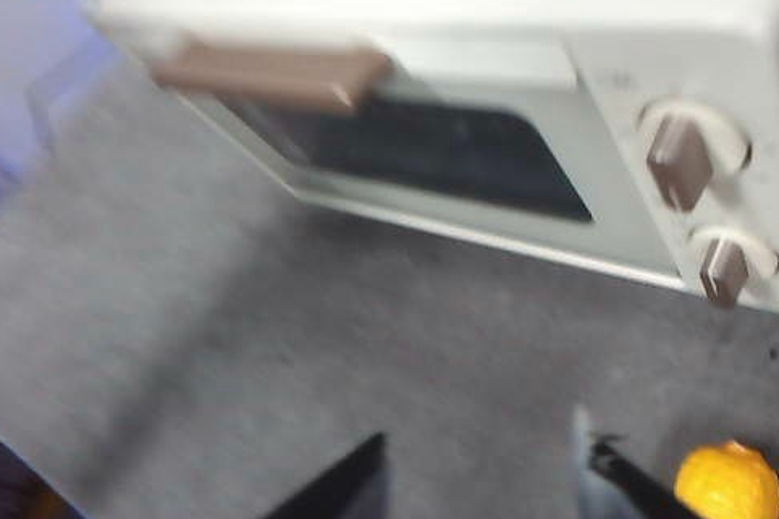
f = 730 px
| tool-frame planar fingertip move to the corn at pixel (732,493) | right 4 inches, down 4 inches |
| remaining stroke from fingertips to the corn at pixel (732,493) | 5 inches |
